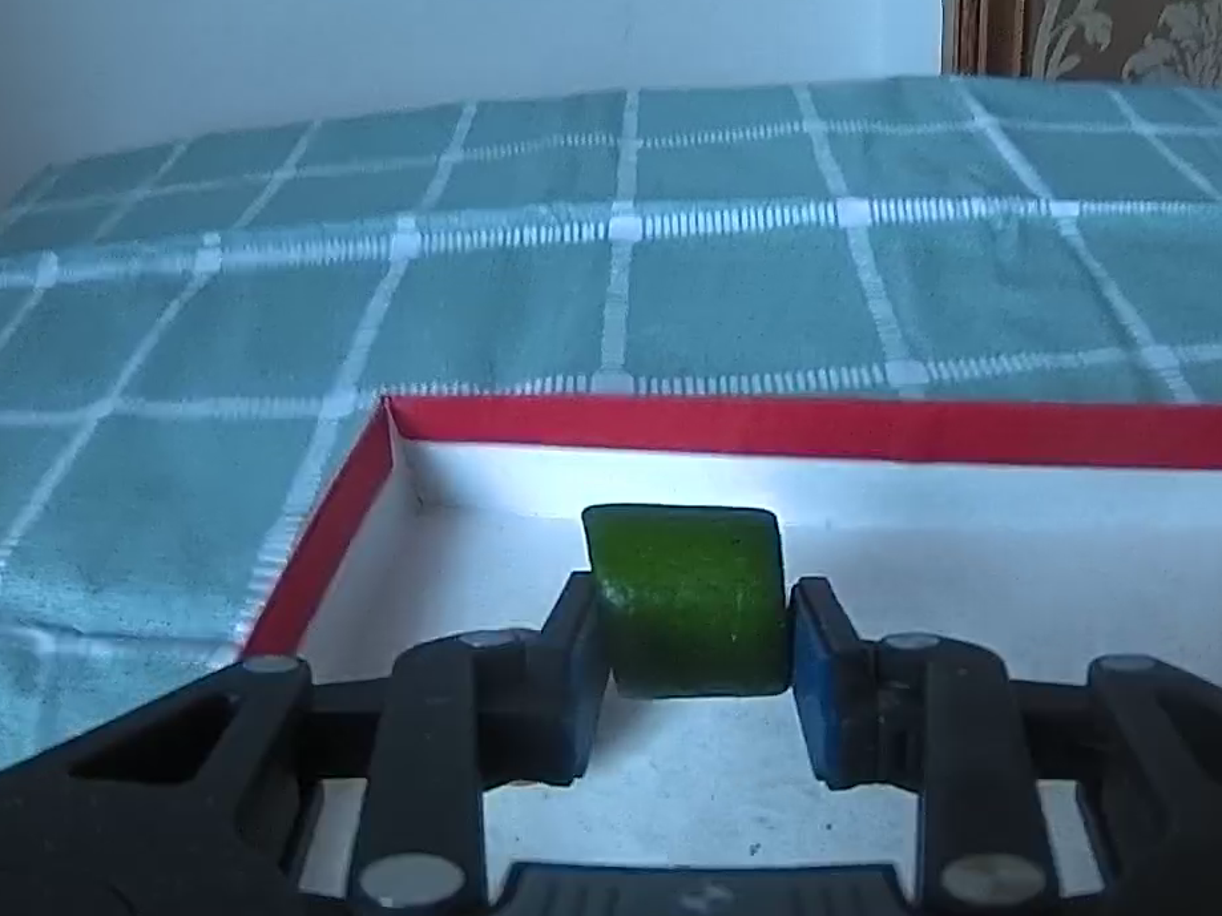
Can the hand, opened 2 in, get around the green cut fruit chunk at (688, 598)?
yes
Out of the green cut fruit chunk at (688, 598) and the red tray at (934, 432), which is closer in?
the green cut fruit chunk
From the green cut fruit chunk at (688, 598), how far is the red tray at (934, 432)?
around 11.4 cm
